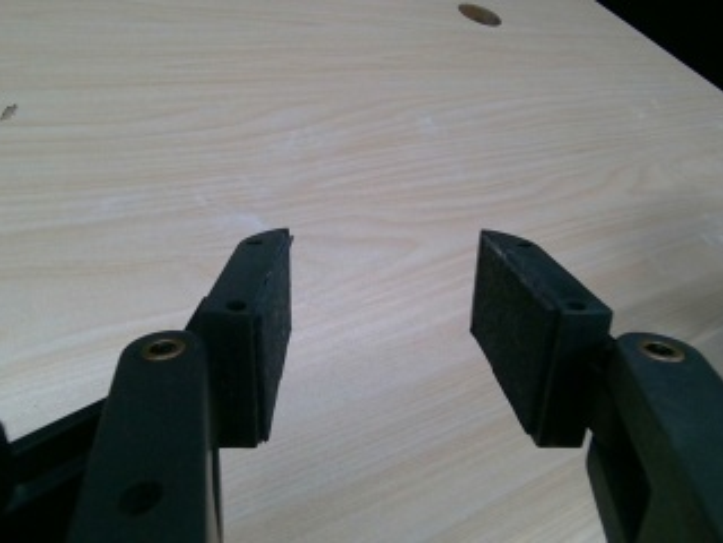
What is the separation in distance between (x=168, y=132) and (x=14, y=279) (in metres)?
0.122

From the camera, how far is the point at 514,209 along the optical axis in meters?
0.322

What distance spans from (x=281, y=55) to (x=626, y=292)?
0.293m

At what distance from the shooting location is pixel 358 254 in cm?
26.2

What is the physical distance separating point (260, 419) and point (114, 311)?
151 millimetres

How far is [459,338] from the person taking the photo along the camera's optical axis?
0.244 meters

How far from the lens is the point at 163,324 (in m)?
0.209

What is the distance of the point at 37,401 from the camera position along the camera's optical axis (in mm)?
177

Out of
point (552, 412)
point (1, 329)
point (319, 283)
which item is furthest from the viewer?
point (319, 283)

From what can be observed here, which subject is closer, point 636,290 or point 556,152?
point 636,290

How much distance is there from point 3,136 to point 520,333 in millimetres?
282

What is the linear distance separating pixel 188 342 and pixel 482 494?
16.5 centimetres

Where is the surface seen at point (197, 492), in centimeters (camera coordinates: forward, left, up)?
(4.9, 1.7, -2.2)

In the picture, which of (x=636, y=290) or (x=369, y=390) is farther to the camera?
(x=636, y=290)

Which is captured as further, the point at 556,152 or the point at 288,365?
the point at 556,152

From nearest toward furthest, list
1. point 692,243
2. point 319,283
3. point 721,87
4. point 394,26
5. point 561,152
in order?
point 319,283 < point 692,243 < point 561,152 < point 394,26 < point 721,87

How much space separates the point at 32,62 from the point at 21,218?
13.3 cm

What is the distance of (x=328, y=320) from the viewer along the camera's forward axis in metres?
0.231

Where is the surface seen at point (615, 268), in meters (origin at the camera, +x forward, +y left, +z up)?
(0.310, -0.160, 0.002)

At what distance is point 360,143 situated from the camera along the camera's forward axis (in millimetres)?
325

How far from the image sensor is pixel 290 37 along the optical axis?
391 mm

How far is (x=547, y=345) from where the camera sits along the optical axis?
0.269 feet

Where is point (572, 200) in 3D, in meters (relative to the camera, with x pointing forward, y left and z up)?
(0.346, -0.148, 0.050)
